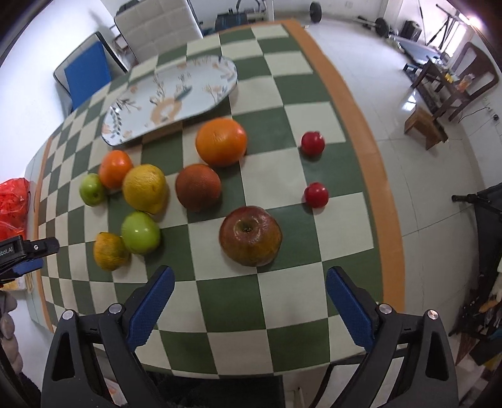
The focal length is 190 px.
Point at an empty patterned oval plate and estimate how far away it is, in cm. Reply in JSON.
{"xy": [169, 97], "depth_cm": 27.8}
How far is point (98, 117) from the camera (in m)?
0.32
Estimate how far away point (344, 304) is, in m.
0.08
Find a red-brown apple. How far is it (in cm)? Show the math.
Location: (250, 235)
Opposite edges: (225, 219), (277, 254)
Size in pixels = √((277 − 225)² + (254 − 219)²) = 63 px
Real size ≈ 6.1 cm
Distance from the camera = focal length × real size ÷ size in pixels = 190 × 6.1 ÷ 63 = 18.4 cm
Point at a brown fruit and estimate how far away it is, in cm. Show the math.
Location: (198, 187)
Opposite edges: (191, 164), (205, 210)
Size in pixels = √((205 − 191)² + (210 − 164)²) = 48 px
Real size ≈ 5.4 cm
Distance from the camera = focal length × real size ÷ size in pixels = 190 × 5.4 ÷ 48 = 21.4 cm
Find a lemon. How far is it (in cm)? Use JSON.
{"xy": [144, 188], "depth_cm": 20.4}
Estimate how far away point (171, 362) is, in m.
0.21
